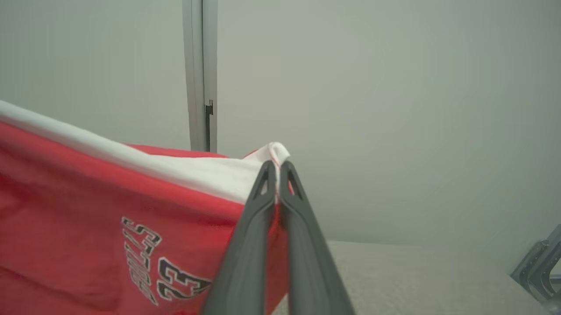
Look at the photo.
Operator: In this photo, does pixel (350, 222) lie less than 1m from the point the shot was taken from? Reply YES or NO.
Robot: YES.
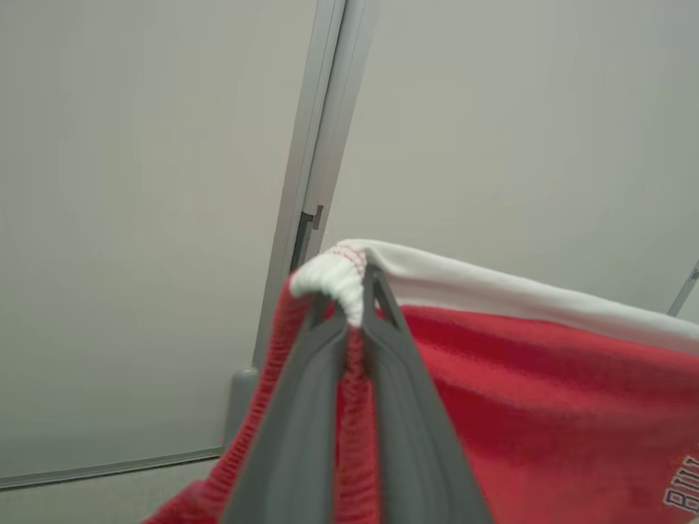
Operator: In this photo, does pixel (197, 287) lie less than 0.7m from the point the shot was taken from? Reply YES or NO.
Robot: YES.
